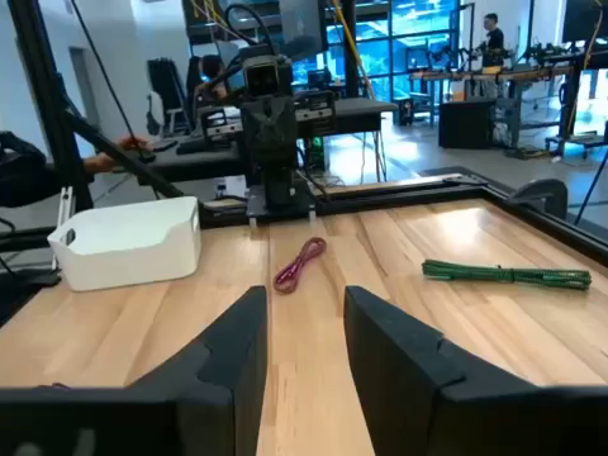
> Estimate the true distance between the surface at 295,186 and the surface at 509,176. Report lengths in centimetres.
342.7 cm
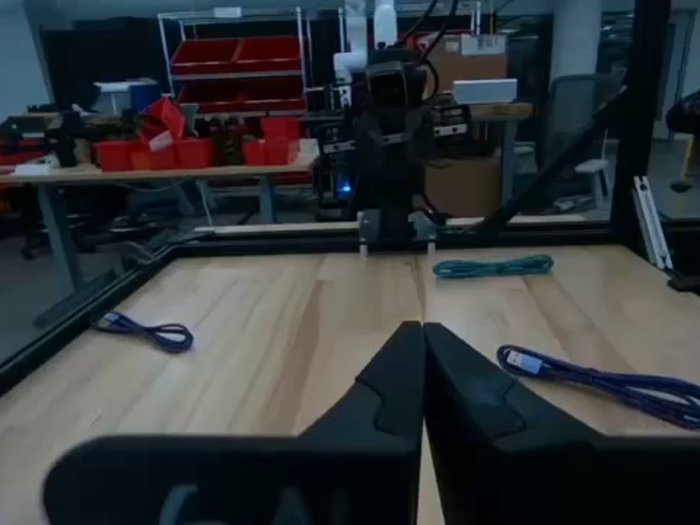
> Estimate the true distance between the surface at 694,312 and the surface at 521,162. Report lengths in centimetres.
280.1 cm
